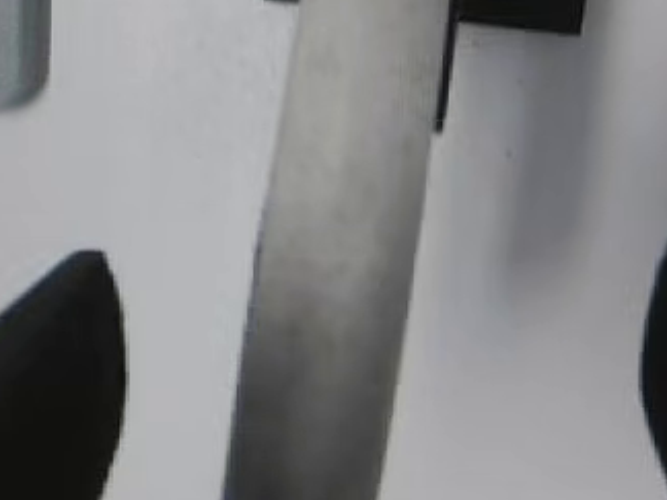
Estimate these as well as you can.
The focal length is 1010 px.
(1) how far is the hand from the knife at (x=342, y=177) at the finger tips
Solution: Distance is 0.024 meters.
